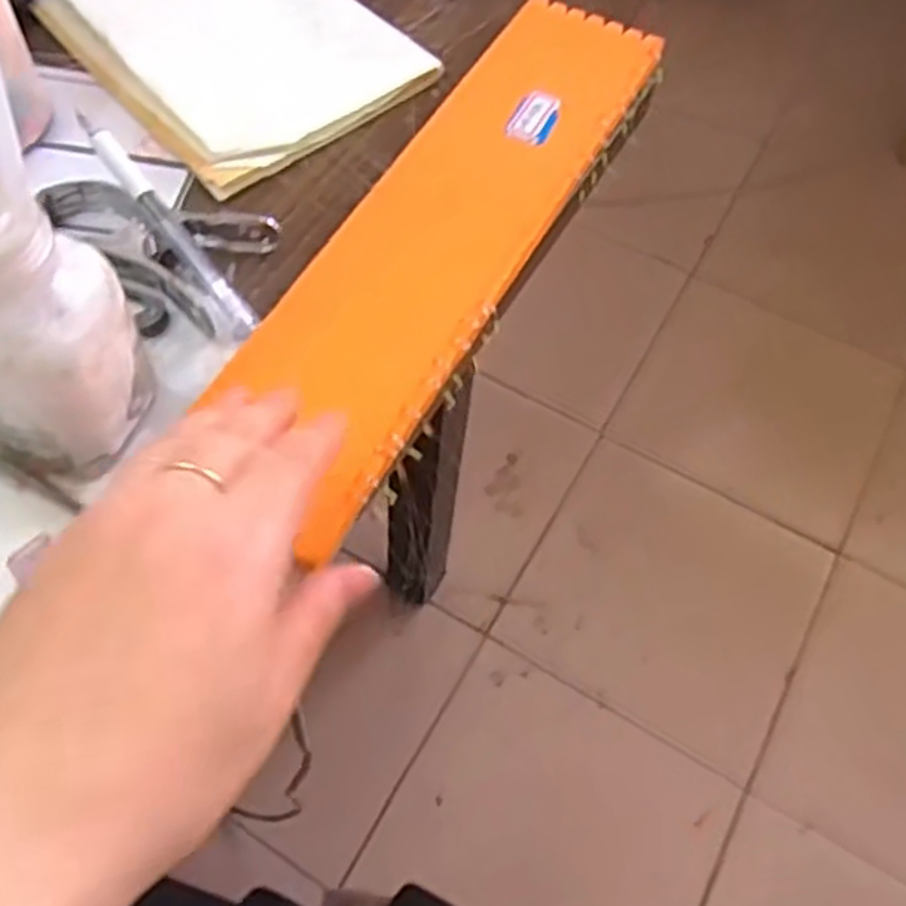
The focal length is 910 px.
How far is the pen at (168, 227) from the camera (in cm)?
41.6
